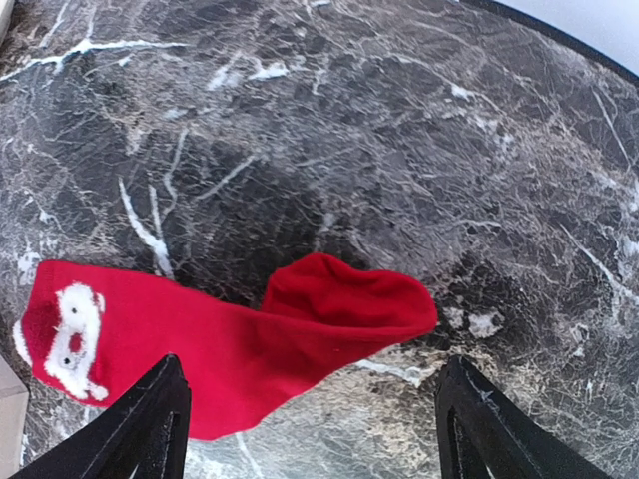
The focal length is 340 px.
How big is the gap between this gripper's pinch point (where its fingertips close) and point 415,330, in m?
0.044

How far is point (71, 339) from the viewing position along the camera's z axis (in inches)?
5.90

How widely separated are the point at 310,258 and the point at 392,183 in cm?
4.9

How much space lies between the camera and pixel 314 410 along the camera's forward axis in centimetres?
13.8

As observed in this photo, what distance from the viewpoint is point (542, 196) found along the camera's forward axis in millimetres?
135

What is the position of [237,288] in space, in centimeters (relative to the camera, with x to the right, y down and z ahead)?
(-3.2, 2.2, 14.9)

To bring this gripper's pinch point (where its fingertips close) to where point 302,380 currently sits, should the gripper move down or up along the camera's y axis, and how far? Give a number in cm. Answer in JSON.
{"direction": "down", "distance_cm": 2.2}

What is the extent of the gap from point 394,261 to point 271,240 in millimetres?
54

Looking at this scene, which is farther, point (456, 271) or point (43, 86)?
point (43, 86)

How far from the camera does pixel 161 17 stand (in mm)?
179

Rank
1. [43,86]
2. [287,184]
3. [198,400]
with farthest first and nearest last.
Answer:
[43,86] → [287,184] → [198,400]

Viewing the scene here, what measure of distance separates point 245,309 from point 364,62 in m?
0.130

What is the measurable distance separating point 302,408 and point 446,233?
0.100 meters

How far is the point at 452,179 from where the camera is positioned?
0.466 feet

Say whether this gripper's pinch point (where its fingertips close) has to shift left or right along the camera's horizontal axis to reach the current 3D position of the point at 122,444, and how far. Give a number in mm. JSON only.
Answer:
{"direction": "left", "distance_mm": 32}

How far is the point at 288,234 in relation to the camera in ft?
0.489

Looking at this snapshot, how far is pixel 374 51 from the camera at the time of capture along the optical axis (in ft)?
0.508

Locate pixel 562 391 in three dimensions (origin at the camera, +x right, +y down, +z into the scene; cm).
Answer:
(12.1, 7.2, 12.2)

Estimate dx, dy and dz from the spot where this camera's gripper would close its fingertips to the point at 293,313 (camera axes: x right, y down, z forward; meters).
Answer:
(-0.008, -0.001, 0.051)

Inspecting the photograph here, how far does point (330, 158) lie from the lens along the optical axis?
0.151 meters

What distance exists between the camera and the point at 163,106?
0.167 m

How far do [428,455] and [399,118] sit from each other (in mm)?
156

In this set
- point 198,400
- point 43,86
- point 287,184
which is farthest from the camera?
point 43,86

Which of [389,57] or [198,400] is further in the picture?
[389,57]

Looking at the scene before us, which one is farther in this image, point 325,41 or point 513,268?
point 325,41

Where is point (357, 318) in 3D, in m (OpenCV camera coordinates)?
(0.018, 0.029, 0.122)

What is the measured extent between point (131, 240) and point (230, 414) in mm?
99
